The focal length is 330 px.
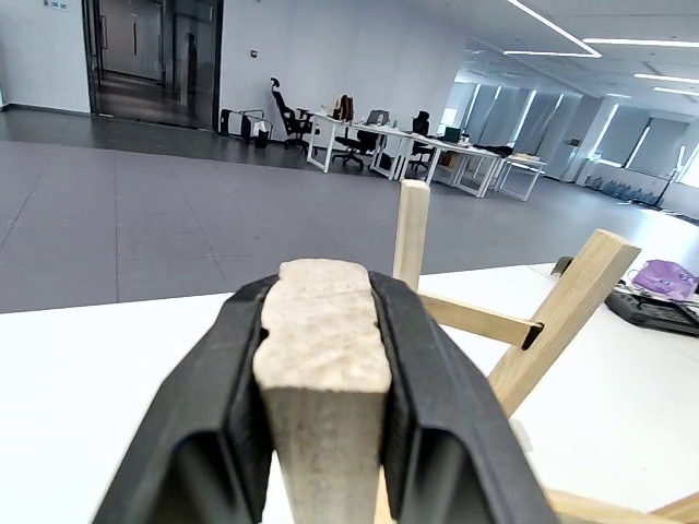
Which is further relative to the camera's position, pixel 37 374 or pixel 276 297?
pixel 37 374

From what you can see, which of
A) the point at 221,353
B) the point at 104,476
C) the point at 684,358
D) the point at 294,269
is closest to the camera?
the point at 221,353

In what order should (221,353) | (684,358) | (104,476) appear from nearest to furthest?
(221,353)
(104,476)
(684,358)

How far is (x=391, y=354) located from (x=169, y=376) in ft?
0.13

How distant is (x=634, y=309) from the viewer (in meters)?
0.70

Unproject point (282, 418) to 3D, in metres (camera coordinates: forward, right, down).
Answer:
(0.062, -0.012, 0.027)

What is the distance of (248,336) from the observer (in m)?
0.06

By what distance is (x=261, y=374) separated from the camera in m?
0.06

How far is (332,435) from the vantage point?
64 millimetres

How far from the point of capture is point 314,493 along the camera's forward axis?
0.246 ft

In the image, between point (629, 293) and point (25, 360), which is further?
point (629, 293)

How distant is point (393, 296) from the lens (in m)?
0.07

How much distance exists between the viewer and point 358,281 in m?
0.08

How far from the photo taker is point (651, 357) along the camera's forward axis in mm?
592

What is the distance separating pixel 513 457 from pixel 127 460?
58mm

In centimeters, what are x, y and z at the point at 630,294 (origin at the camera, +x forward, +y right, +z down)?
(77.1, 66.5, 4.6)

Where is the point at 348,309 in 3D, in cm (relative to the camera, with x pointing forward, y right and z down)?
(7.2, 0.1, 0.8)

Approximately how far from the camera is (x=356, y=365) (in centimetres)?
6.0

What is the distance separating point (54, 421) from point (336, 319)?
335 mm

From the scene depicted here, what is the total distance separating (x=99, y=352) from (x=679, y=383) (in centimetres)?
82.9

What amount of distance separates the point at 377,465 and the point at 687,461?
540mm

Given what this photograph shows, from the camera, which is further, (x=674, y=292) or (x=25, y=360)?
(x=674, y=292)
